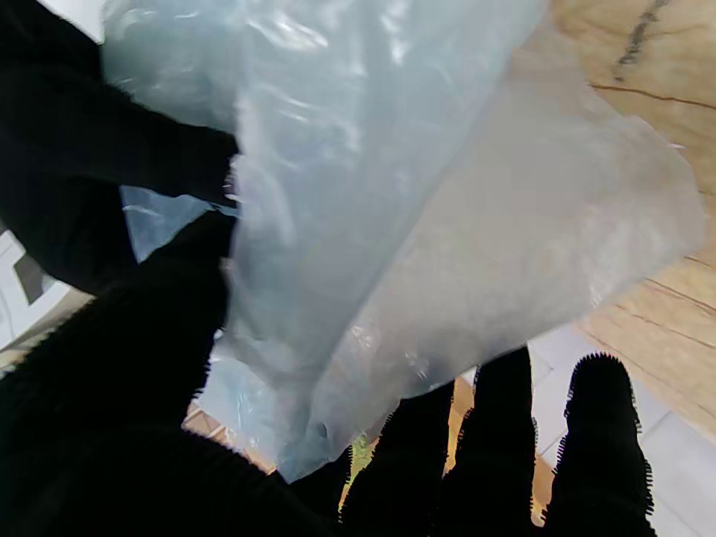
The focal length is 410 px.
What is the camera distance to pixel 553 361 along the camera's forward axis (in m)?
0.428

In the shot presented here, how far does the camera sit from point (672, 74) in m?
0.143

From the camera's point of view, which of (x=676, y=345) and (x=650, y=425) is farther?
(x=650, y=425)

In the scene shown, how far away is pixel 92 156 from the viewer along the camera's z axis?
12.5cm

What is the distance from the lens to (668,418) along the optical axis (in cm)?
36.3

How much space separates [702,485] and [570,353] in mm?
155

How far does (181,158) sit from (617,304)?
1.014 feet

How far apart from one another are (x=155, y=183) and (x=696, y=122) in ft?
0.635

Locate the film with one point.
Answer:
[393,224]

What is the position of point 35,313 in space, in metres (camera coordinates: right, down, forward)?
(-0.601, 0.085, 0.790)

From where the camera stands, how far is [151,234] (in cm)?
15.2

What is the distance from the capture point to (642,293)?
260mm

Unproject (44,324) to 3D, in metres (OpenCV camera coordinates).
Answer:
(-0.572, 0.102, 0.772)

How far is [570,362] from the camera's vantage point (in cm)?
41.9

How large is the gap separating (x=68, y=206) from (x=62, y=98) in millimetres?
35

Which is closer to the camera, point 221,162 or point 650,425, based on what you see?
point 221,162

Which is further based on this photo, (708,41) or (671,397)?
(671,397)

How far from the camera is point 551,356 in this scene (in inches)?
16.95
